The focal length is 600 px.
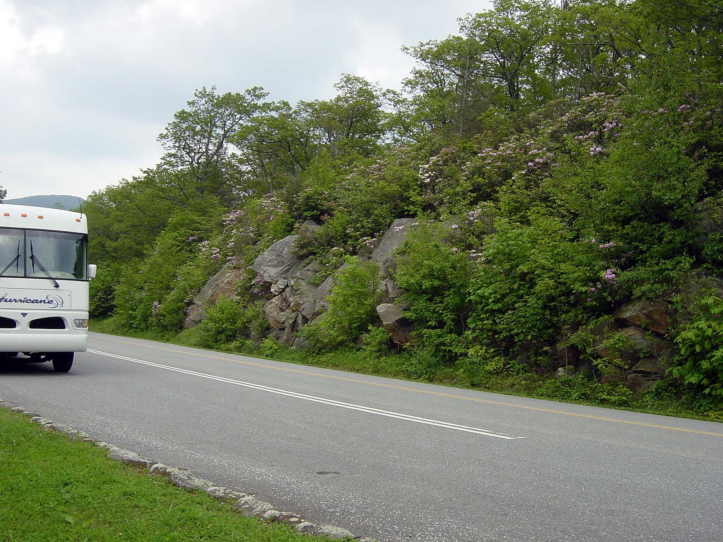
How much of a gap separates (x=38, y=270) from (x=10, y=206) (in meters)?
1.54

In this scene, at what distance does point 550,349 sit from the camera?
14031 mm

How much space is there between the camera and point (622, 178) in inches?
522

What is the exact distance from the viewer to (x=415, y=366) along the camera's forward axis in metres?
16.2

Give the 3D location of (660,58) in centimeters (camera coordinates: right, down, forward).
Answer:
(741, -526, 1476)

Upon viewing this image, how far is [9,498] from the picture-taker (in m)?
4.78

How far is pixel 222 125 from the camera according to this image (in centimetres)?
4753

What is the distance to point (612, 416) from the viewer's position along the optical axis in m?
9.98

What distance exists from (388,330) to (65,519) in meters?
13.6

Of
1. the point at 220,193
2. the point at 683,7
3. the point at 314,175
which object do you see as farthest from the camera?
the point at 220,193

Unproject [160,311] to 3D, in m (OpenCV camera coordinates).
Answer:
(-10.78, 2.19, 31.88)

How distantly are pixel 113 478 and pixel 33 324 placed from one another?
27.9 ft

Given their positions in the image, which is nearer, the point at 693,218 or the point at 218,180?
the point at 693,218

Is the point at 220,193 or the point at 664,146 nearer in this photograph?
the point at 664,146

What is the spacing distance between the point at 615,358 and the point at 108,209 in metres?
46.5

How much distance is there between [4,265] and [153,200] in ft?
112

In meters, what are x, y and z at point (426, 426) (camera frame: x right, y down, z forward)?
(0.91, 2.17, 8.32)

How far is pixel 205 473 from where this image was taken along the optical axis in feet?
19.5

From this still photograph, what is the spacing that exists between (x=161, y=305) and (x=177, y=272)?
322 cm

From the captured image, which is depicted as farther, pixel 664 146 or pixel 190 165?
pixel 190 165

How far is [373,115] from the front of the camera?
3906 centimetres

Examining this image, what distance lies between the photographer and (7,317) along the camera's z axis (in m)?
12.2

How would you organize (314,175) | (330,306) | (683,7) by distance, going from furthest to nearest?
(314,175), (330,306), (683,7)
